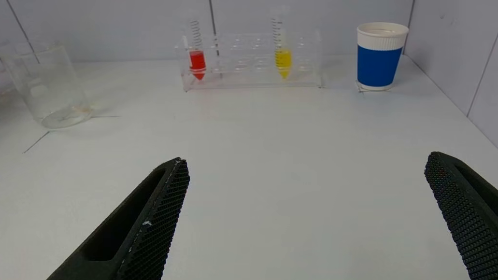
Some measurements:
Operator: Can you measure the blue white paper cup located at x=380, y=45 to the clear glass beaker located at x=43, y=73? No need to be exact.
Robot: Roughly 466mm.
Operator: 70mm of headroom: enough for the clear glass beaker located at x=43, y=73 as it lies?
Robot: Nope.
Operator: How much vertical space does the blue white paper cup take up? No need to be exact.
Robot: Roughly 93mm.
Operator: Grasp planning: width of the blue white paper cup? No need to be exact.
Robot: Roughly 64mm.
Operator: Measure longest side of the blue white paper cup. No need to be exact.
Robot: Roughly 109mm.
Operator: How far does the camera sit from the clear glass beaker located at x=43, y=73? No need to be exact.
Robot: Roughly 409mm.
